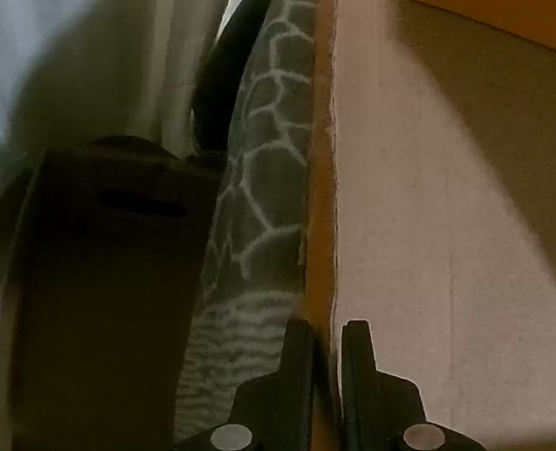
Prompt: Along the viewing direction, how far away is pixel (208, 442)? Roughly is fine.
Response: 3 inches

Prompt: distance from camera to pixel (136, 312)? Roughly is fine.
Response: 17 inches

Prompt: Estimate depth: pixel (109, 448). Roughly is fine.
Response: 15 inches

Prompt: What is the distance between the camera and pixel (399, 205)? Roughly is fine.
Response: 9 inches

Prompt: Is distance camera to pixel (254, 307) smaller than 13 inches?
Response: yes

